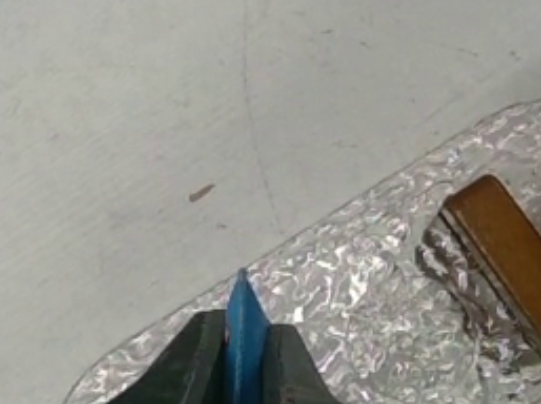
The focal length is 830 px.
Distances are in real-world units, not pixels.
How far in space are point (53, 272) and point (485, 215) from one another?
7.24 inches

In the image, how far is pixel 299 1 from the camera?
37.4 cm

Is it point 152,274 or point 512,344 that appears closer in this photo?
point 512,344

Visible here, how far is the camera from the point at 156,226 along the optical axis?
0.350 m

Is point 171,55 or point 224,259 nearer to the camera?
point 224,259

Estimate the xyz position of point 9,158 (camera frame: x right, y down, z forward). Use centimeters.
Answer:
(-11.4, -1.9, 36.3)

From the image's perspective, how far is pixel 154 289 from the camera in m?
0.343

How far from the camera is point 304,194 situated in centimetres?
35.0

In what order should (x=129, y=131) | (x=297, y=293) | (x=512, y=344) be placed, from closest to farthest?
(x=512, y=344) → (x=297, y=293) → (x=129, y=131)

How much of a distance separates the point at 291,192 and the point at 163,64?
8.2 cm

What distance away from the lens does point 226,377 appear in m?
0.118

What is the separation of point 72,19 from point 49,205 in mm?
87

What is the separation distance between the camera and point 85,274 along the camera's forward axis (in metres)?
0.347

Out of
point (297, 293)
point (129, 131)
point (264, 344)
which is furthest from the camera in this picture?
point (129, 131)

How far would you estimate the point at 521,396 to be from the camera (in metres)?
0.319

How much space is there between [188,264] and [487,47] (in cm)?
15.9

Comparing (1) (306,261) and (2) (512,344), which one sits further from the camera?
(1) (306,261)

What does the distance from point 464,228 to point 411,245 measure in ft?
0.263

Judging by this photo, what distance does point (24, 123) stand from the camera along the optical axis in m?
0.367

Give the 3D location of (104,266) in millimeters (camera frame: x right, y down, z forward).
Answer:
(-70, 27, 347)

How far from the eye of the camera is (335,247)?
34.1cm

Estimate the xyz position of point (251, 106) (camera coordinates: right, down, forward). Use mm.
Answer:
(-8, -41, 362)

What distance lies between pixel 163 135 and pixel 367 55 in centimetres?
9.5
